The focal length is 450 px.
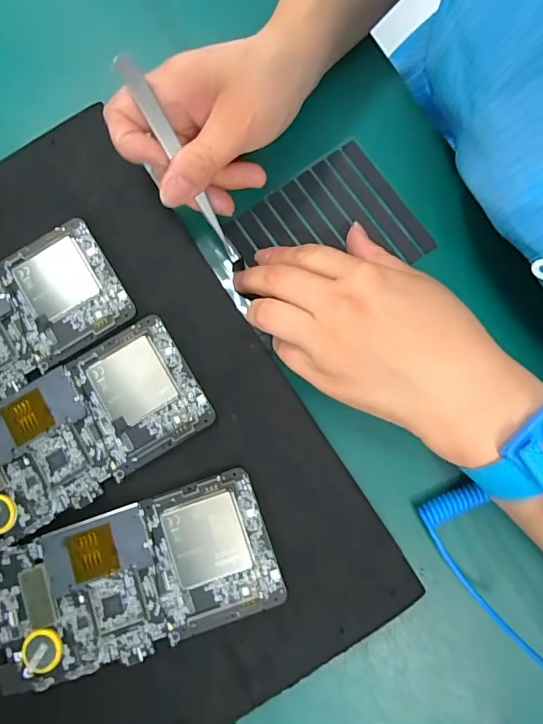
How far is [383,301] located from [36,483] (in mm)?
209

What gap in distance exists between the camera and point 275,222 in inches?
11.68

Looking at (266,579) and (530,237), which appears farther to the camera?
(266,579)

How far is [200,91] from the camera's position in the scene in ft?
0.718

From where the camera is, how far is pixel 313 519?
0.853 feet

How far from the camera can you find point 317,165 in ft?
0.977

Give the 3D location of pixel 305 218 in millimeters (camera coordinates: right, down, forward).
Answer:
(21, -96, 298)

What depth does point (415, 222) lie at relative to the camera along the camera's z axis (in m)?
0.295

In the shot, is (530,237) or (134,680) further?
(134,680)

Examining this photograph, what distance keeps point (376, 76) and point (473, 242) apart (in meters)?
0.131

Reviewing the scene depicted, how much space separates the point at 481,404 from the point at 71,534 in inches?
8.55

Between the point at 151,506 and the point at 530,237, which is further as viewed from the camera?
the point at 151,506

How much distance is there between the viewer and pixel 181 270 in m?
0.264

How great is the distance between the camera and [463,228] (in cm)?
29.3

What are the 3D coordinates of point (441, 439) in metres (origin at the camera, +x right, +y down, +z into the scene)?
(0.079, 0.035, 0.225)

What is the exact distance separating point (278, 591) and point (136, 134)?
0.831ft

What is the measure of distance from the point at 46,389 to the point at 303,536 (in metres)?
0.165

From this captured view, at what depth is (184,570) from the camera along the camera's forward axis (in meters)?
0.247

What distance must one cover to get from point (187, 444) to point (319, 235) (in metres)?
0.158

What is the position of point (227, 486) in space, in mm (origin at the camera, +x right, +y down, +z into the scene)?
(-25, 68, 254)

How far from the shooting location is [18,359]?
0.251 meters
